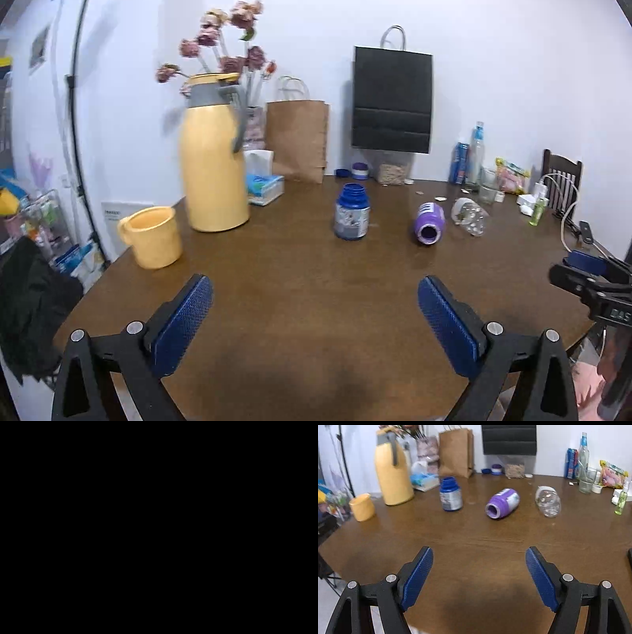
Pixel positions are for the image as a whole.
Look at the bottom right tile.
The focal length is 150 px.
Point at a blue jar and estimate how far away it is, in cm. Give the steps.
Location: (450, 494)
Opposite edges: (448, 476), (452, 511)
Size in pixels = sqrt((452 - 448)**2 + (511 - 476)**2) = 35 px
Physical size ~ 10.7 cm
Depth = focal length * physical size / size in pixels = 150 * 10.7 / 35 = 45.9 cm
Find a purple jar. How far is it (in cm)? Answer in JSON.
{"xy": [502, 503], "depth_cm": 38.2}
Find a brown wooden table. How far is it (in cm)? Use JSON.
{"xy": [481, 534], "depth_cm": 35.5}
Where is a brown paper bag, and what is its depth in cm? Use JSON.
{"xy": [455, 453], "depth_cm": 74.5}
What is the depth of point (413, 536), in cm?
36.2
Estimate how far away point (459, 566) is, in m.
0.27
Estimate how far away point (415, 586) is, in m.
0.08
